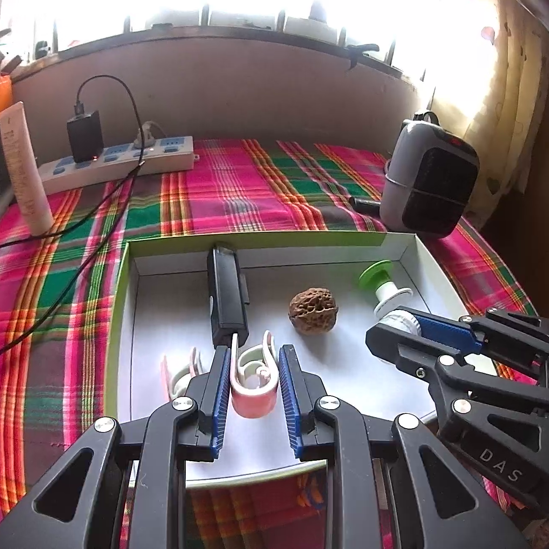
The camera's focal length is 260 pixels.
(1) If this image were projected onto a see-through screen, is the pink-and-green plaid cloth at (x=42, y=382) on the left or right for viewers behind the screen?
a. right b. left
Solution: a
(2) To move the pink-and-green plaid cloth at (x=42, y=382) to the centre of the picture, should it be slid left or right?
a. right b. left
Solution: a
